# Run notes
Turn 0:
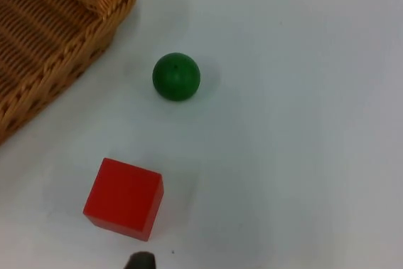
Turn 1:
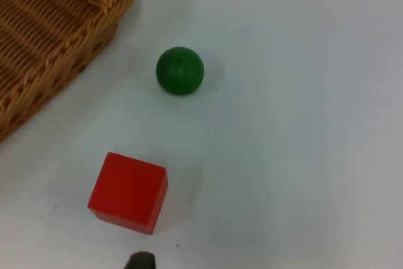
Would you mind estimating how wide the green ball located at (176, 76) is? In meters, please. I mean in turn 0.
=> 0.045 metres
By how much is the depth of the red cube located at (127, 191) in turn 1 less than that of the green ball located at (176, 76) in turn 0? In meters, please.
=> 0.053 metres
